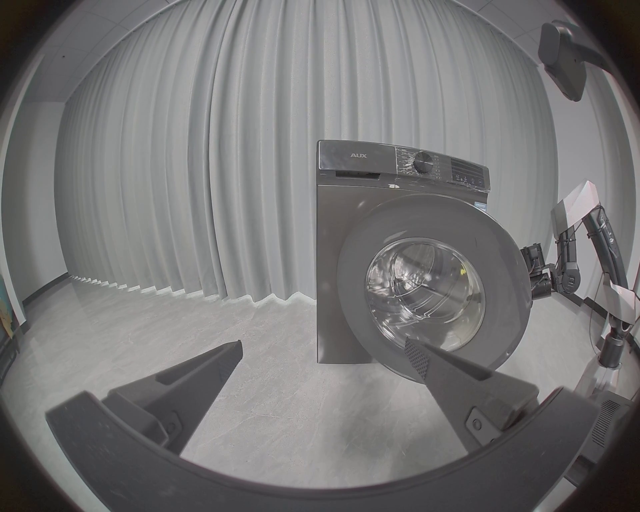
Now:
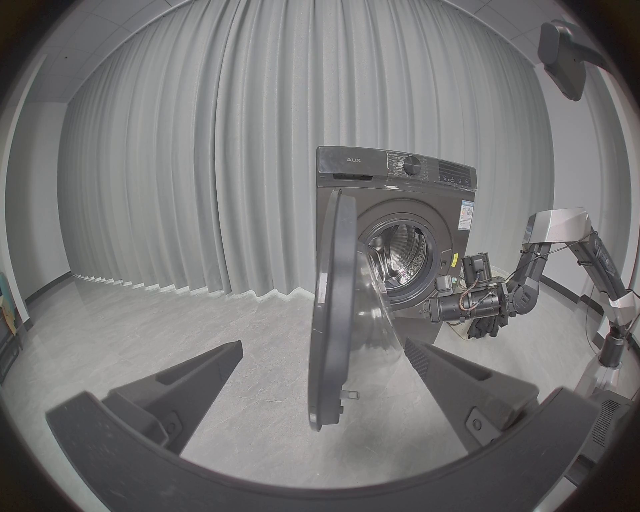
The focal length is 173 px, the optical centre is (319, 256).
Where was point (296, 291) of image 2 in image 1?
[295, 296]
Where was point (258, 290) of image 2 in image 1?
[255, 294]
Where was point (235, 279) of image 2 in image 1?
[231, 283]
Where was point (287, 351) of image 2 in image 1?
[285, 362]
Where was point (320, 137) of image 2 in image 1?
[321, 133]
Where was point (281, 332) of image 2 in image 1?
[279, 341]
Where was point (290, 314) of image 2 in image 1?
[289, 321]
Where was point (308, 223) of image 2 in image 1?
[308, 224]
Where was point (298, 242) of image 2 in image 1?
[297, 244]
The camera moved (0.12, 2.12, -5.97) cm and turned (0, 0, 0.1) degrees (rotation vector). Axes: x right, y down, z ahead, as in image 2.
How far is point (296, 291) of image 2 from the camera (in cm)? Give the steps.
Same point in image 1: (295, 296)
Lens distortion: small
Without the rotation = (295, 296) rotated by (0, 0, -0.1) degrees = (295, 296)
Disparity in y = 296 - 291 = 5 px, too small to triangulate
Estimated depth ~ 124.7 cm
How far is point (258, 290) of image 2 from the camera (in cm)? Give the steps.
Same point in image 1: (255, 294)
Lens distortion: small
Without the rotation = (255, 294) rotated by (0, 0, -0.1) degrees = (255, 294)
Disparity in y = 294 - 290 = 4 px, too small to triangulate
Estimated depth ~ 117.6 cm
